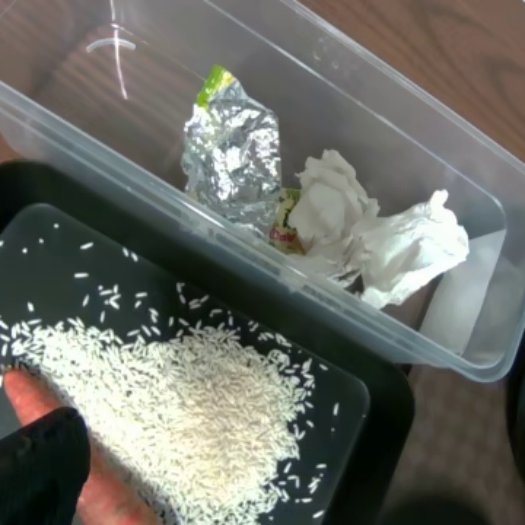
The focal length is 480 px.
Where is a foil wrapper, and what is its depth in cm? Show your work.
Pixel: (232, 126)
Endpoints: (185, 124), (279, 171)
Apparent span = √((279 − 185)² + (171 − 124)²) = 105 px
Physical span ≈ 6.3 cm
Depth = focal length × physical span ÷ apparent span = 480 × 6.3 ÷ 105 = 28.8 cm
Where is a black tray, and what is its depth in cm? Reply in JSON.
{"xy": [25, 206], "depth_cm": 27.0}
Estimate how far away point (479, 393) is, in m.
0.343
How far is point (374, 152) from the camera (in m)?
0.314
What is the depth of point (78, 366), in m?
0.261
